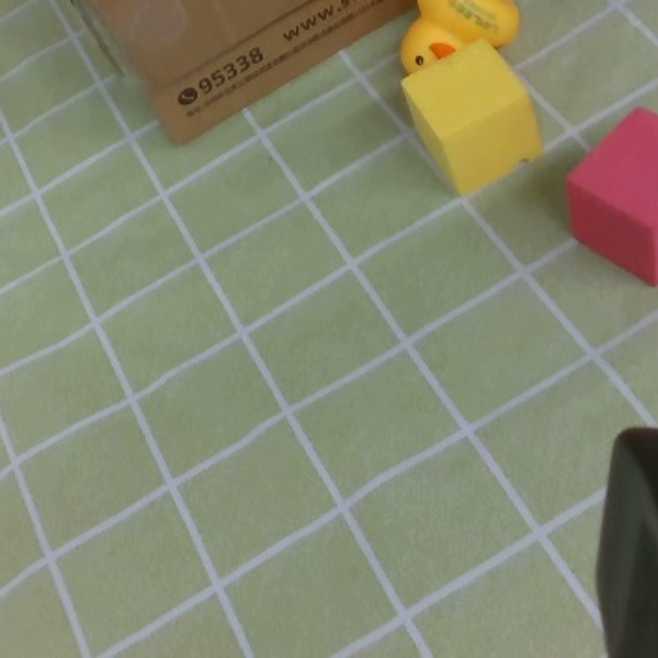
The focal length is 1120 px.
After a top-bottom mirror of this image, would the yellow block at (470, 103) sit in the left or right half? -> Right.
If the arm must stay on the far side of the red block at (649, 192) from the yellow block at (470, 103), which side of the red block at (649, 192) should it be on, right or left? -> Right.
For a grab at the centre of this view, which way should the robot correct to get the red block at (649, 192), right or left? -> Right.
